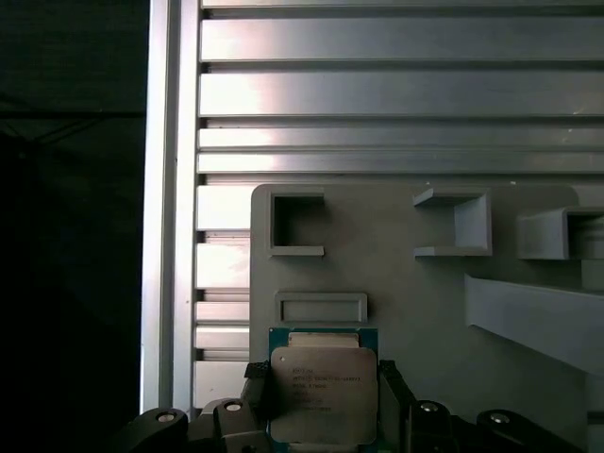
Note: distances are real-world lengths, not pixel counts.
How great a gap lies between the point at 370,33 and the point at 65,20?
1317 millimetres

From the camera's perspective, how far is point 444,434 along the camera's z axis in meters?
0.096

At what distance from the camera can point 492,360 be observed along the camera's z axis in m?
0.241

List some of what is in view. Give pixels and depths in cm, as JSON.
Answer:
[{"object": "cpu", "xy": [323, 389], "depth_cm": 14.8}]

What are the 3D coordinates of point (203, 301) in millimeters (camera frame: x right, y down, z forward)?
(-67, 49, 258)

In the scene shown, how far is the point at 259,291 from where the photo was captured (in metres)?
0.247

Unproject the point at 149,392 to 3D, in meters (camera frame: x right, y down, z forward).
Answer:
(-0.102, 0.109, 0.251)

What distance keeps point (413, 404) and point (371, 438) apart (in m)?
0.042

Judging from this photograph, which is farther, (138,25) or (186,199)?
(138,25)

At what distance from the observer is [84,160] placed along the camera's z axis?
1130 millimetres

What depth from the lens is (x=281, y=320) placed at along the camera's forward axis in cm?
23.7

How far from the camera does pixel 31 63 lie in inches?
45.82

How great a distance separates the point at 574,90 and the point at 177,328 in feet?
1.047

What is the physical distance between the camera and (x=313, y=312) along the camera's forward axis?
237mm

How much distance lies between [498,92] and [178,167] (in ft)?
0.750

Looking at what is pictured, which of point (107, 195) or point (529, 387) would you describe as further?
point (107, 195)

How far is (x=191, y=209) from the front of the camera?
258mm

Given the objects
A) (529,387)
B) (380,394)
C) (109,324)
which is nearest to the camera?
(380,394)
